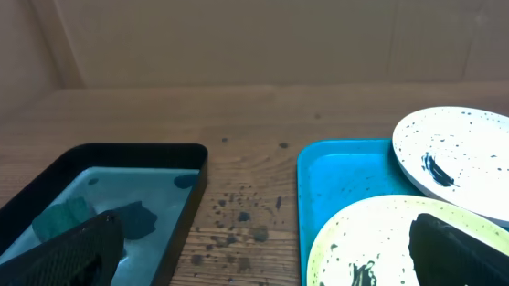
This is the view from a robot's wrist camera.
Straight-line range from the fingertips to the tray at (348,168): 11.6 in.
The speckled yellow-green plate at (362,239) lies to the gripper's right.
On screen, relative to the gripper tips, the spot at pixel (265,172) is higher.
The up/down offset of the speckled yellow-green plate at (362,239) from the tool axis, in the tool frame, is 5.8 in down.
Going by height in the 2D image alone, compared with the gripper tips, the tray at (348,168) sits higher.
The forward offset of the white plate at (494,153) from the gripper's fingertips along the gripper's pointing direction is 9.1 in.
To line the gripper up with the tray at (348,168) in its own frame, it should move 4.0 in right and 5.6 in down.
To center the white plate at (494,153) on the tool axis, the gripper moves 10.8 in right and 4.6 in down.
